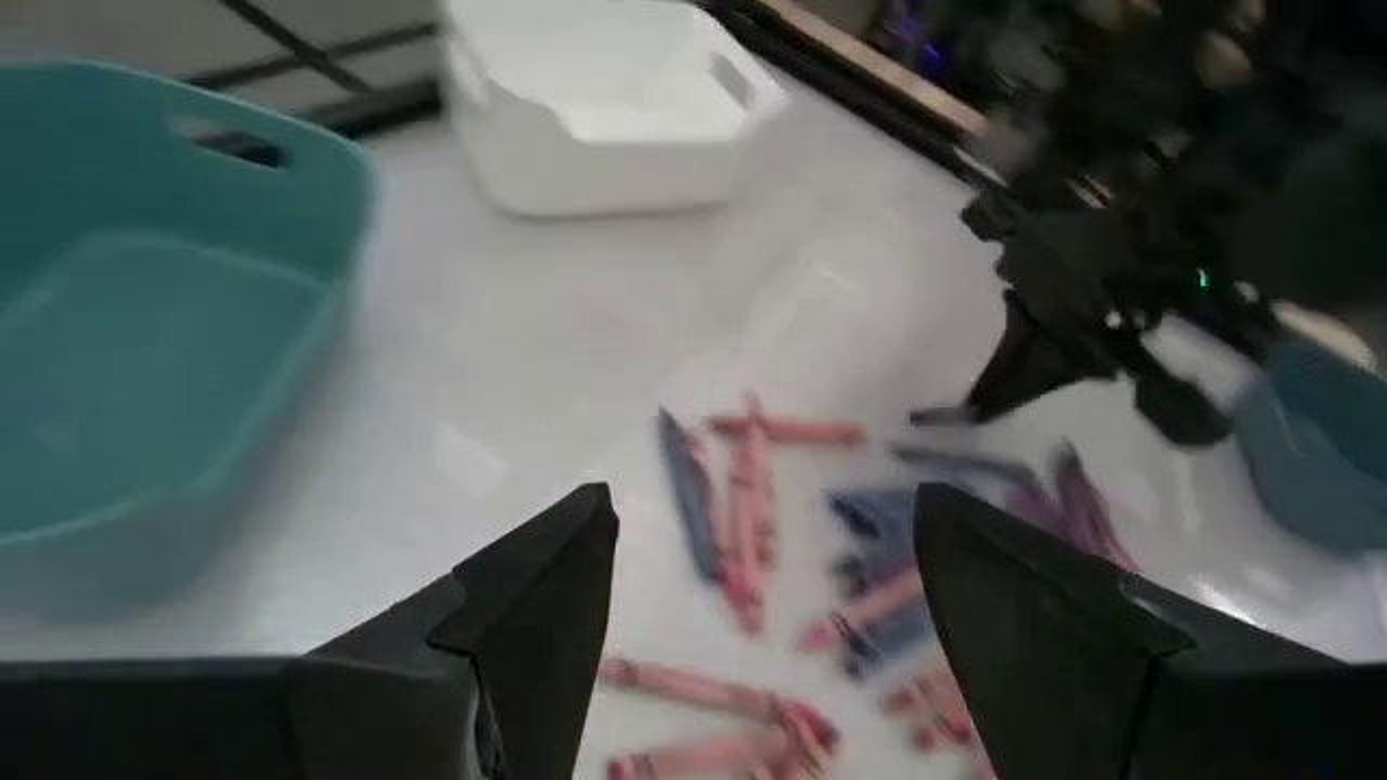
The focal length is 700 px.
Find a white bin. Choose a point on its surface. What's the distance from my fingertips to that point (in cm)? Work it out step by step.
Where the fingertips would meet: at (764, 519), depth: about 11.0 cm
White bin: at (638, 139), depth: about 44.5 cm
Forward = object depth - fingertip depth = 44.5 - 11.0 = 33.5 cm
Right of the fingertips: about -4.9 cm
Down from the fingertips: about -18.3 cm
Total distance = sqrt(forward^2 + right^2 + down^2) = sqrt(33.5^2 + (-4.9)^2 + (-18.3)^2) = 38.5 cm
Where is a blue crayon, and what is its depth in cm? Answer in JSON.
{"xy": [685, 473], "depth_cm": 35.7}
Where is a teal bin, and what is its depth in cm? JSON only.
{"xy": [180, 252], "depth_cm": 35.2}
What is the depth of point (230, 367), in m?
0.321
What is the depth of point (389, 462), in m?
0.315
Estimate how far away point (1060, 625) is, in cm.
6.8
